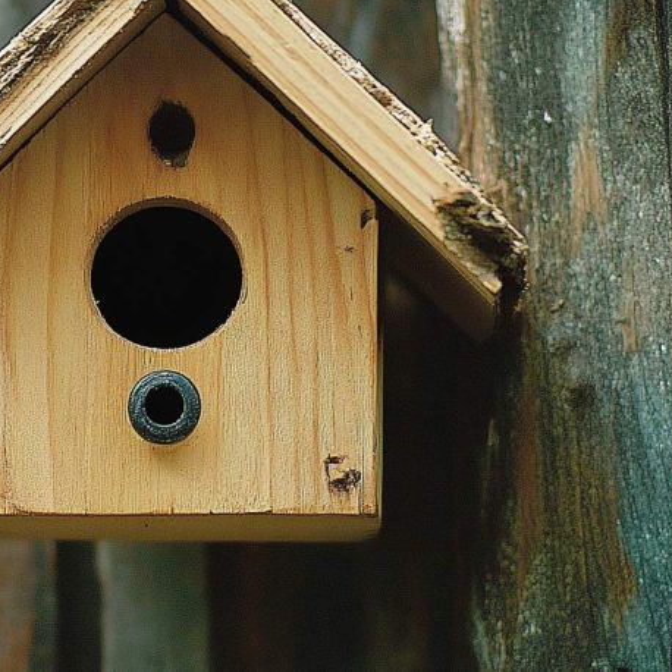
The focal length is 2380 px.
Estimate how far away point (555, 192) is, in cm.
79.9
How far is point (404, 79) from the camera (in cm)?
89.8
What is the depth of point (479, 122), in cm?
81.0
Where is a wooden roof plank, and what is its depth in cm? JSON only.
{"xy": [348, 113], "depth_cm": 70.6}
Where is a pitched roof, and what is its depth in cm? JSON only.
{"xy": [93, 33], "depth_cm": 71.3}
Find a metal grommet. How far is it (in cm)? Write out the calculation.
Position in the image: (165, 407)
Edges: (157, 443), (170, 371)
Apparent size = sqrt((170 - 157)**2 + (443 - 371)**2) = 73 px
Actual size ~ 2.2 cm
Distance = focal length * actual size / apparent size = 2380 * 2.2 / 73 = 71.7 cm
